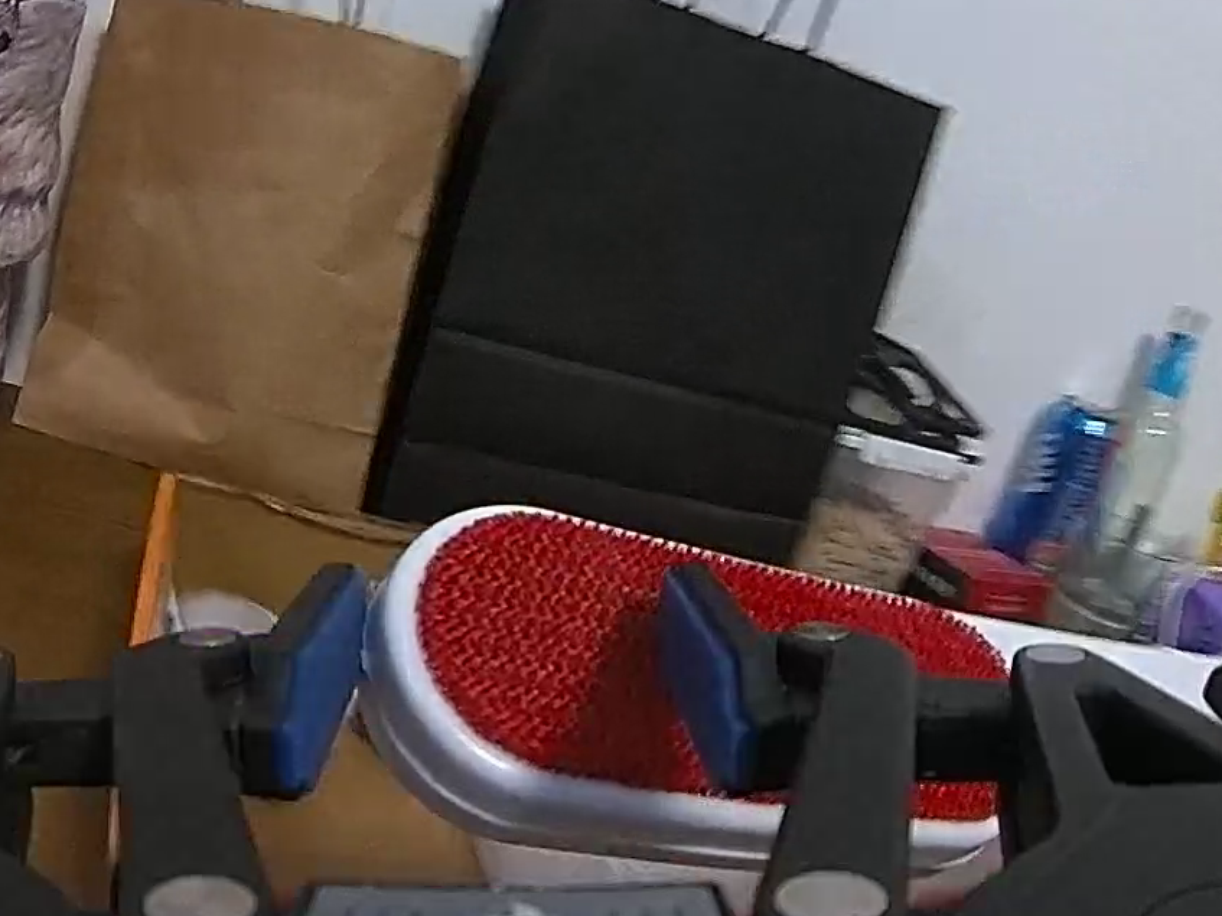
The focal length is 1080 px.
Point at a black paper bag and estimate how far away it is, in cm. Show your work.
Position in the image: (654, 286)
Opposite edges: (425, 228), (865, 360)
Span in pixels = √((865 - 425)² + (360 - 228)²) = 459 px
Real span ≈ 26.4 cm
Depth = focal length · real span / span in pixels = 1080 · 26.4 / 459 = 62.1 cm
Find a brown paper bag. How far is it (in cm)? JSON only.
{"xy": [251, 258], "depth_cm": 57.6}
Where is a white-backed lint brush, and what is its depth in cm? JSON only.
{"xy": [611, 661], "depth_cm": 14.6}
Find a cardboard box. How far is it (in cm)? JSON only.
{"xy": [157, 560], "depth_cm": 35.9}
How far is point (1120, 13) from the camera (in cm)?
69.7
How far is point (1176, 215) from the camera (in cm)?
75.3
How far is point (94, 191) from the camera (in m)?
0.575
